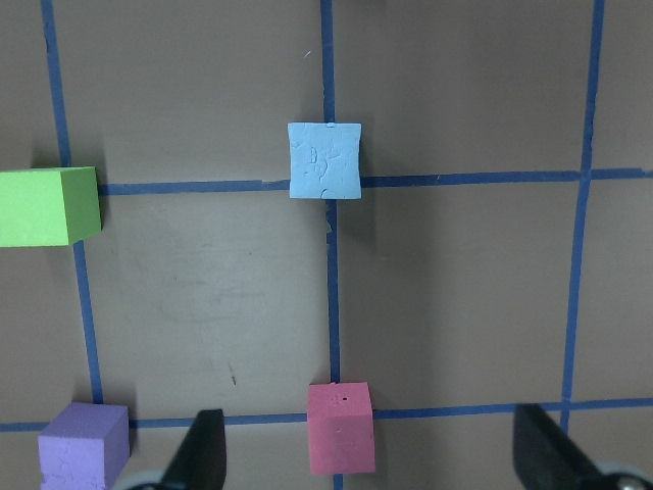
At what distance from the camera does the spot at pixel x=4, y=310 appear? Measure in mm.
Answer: 456
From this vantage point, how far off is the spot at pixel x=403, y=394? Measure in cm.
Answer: 48.6
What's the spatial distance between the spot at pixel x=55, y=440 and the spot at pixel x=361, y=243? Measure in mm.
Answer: 337
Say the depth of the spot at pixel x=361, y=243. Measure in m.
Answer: 0.452
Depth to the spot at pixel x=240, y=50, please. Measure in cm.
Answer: 41.3
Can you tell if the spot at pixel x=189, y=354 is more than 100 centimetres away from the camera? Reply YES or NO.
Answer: NO
